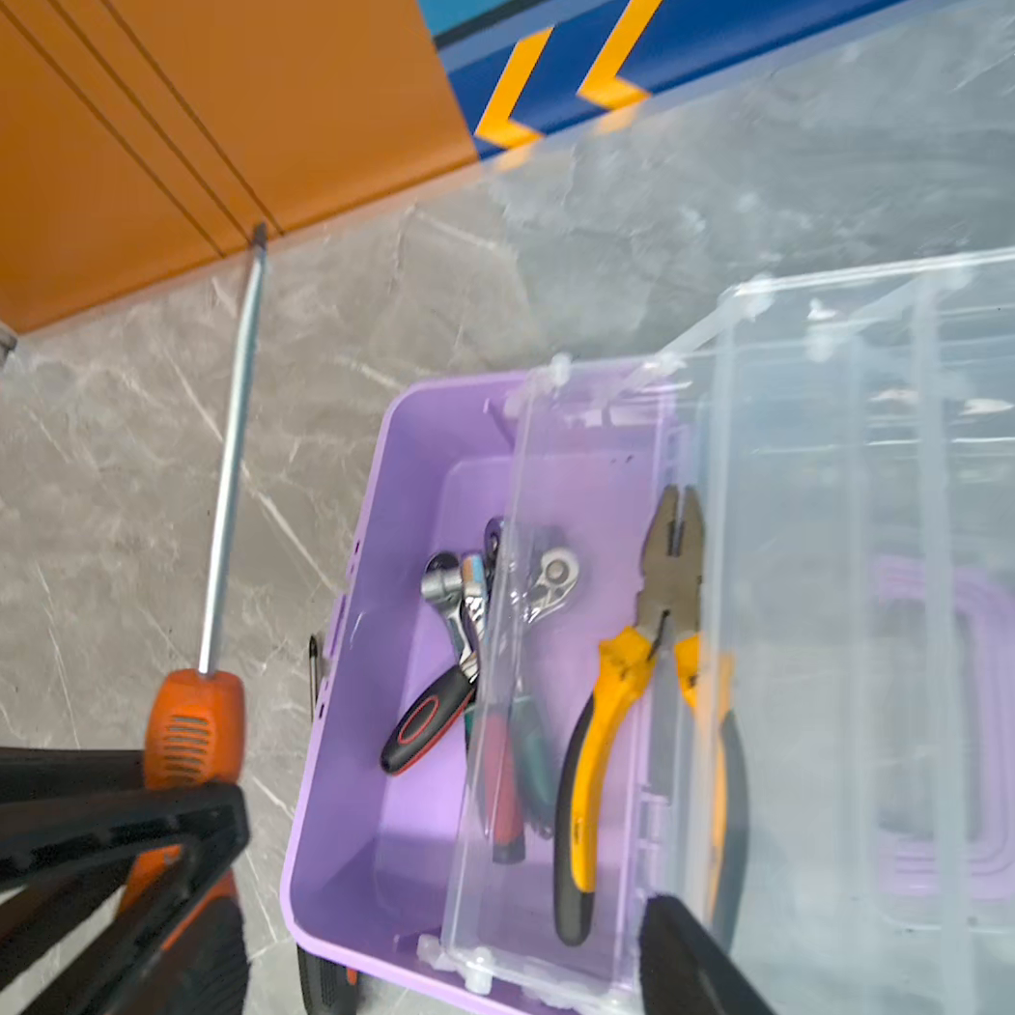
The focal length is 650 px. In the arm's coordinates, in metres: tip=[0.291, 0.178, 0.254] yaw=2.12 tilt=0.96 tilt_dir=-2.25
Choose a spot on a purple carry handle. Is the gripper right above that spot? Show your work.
Purple carry handle: pixel (1005, 855)
Where the gripper would land: (667, 883)
Offset right in the image ≈ 0.127 m
Offset up in the image ≈ 0.009 m
Image right, in the arm's axes = (cos(yaw), sin(yaw)) = (cos(2.12), sin(2.12)) = (-0.522, 0.853)
Image up, in the arm's axes = (-sin(yaw), cos(yaw)) = (-0.853, -0.522)
Move = offset right × image right + offset up × image up = 0.127 × (-0.522, 0.853) + 0.009 × (-0.853, -0.522) = (-0.074, 0.104) m
Target = tip + move = (0.291, 0.178) + (-0.074, 0.104) = (0.217, 0.282) m
Distance to move = √((-0.074)² + 0.104²) = 0.128 m
Lined up (within 0.02 m)? 0.128 ≥ 0.02, so no
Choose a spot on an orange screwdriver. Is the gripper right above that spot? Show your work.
Orange screwdriver: pixel (194, 730)
Where the gripper would land: (667, 883)
Offset right in the image ≈ -0.067 m
Offset up in the image ≈ 0.035 m
Image right, in the arm's axes = (cos(yaw), sin(yaw)) = (cos(2.12), sin(2.12)) = (-0.522, 0.853)
Image up, in the arm's axes = (-sin(yaw), cos(yaw)) = (-0.853, -0.522)
Move = offset right × image right + offset up × image up = -0.067 × (-0.522, 0.853) + 0.035 × (-0.853, -0.522) = (0.005, -0.075) m
Target = tip + move = (0.291, 0.178) + (0.005, -0.075) = (0.296, 0.103) m
Distance to move = √(0.005² + (-0.075)²) = 0.075 m
Lined up (within 0.02 m)? 0.075 ≥ 0.02, so no
